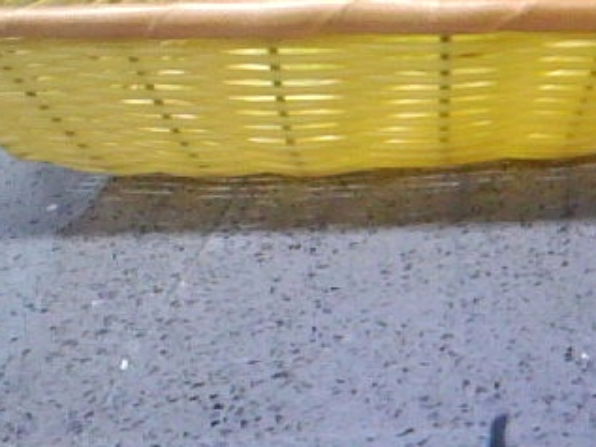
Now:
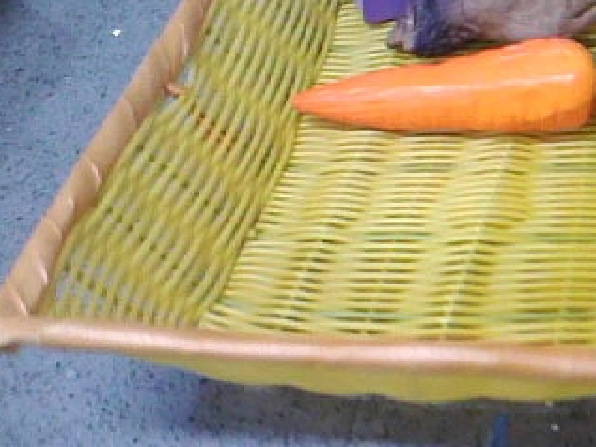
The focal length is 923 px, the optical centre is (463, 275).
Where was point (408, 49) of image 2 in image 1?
out of view
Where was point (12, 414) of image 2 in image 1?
out of view
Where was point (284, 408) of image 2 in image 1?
[146, 207]
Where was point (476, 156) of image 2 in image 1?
hidden
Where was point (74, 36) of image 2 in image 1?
out of view
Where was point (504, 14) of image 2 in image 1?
out of view
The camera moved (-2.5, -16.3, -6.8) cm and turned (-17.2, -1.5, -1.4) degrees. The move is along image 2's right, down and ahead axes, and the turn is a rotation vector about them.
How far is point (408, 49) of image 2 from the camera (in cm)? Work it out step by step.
Match in image 1: out of view, so can't triangulate
Depth ≈ 45.0 cm
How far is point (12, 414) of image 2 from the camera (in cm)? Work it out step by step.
Match in image 1: out of view, so can't triangulate
Depth ≈ 36.2 cm
